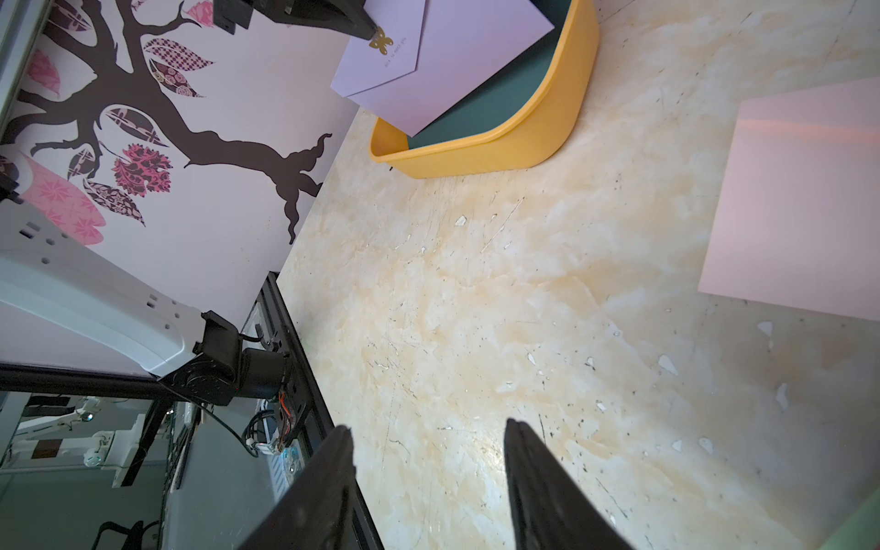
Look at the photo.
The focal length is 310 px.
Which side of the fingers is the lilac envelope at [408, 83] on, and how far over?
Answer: Left by 2.5 cm.
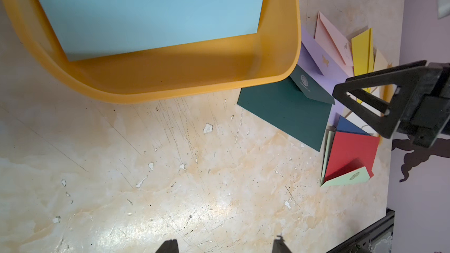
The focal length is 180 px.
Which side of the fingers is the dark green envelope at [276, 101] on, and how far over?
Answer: Right by 9.0 cm.
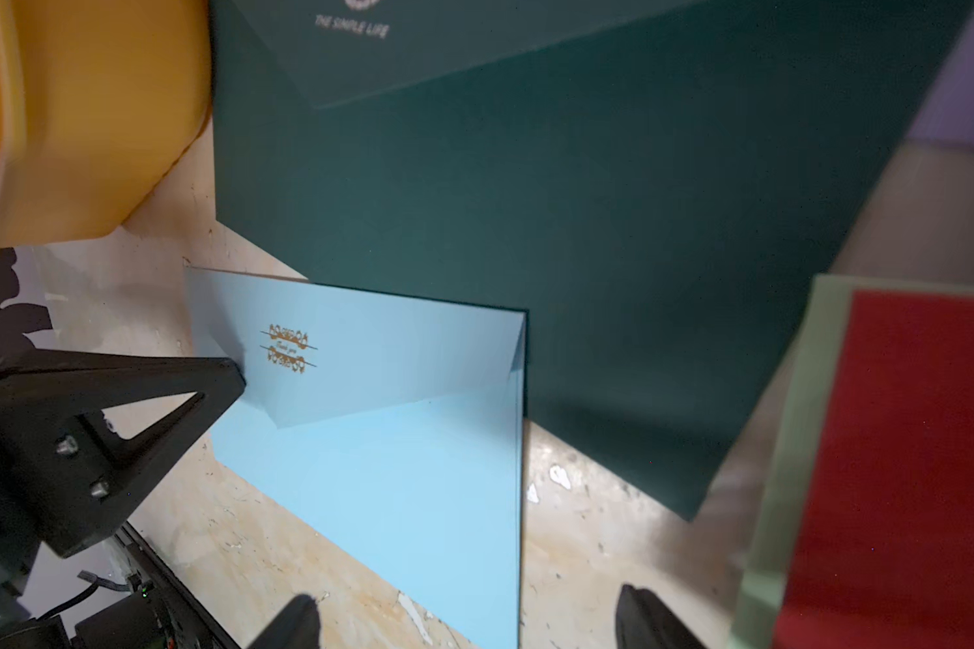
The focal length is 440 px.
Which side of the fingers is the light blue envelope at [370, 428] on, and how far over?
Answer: Left by 3.9 cm.
